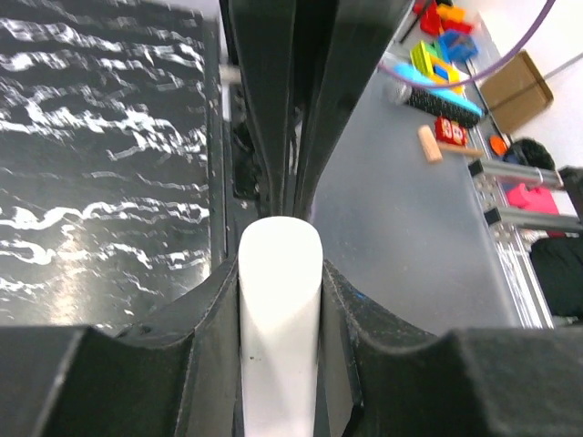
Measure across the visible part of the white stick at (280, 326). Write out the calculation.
Real size ~ 2.6 cm
Opposite edges: (240, 326), (318, 326)
Size in pixels = 318 - 240 = 78 px
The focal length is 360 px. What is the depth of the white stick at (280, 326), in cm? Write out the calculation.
Depth = focal length * real size / size in pixels = 360 * 2.6 / 78 = 12.0 cm
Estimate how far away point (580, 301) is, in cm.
71.4
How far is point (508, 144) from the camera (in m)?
2.248
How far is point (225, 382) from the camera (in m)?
0.097
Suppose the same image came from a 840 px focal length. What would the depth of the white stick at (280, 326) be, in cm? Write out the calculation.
Depth = focal length * real size / size in pixels = 840 * 2.6 / 78 = 28.0 cm
